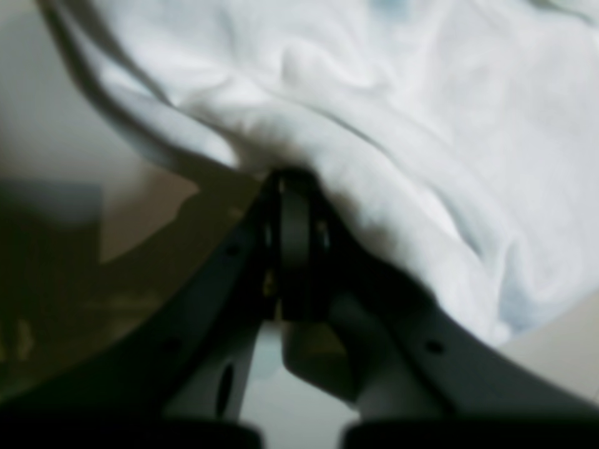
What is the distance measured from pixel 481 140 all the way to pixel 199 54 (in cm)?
11.2

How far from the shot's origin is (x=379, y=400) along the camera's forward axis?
71mm

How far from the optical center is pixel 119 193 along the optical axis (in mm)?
117

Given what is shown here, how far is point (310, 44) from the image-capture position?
0.110m

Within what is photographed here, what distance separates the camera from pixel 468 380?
2.03 inches

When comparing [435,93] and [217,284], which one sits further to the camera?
[435,93]

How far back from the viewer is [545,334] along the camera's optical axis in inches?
7.95

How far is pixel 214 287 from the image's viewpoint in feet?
0.237

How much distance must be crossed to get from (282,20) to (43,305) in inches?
4.88

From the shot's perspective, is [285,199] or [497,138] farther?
[497,138]

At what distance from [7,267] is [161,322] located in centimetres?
8.6

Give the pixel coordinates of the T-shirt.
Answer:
[431, 125]

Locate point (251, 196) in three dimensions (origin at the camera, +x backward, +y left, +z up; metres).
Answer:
(-0.122, 0.017, 0.010)

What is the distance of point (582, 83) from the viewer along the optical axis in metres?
0.153

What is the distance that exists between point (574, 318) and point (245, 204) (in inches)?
8.51

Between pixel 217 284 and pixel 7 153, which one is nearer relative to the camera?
pixel 217 284

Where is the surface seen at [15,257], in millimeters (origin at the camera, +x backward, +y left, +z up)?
(-112, 93, -11)

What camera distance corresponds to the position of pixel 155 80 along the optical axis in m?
0.103
